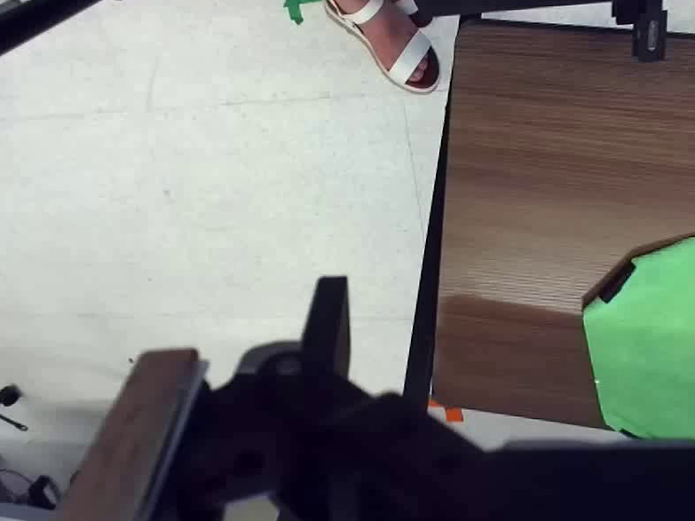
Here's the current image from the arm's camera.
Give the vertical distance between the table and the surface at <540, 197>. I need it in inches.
0.0 inches

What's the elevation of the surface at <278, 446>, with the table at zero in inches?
18.0 inches

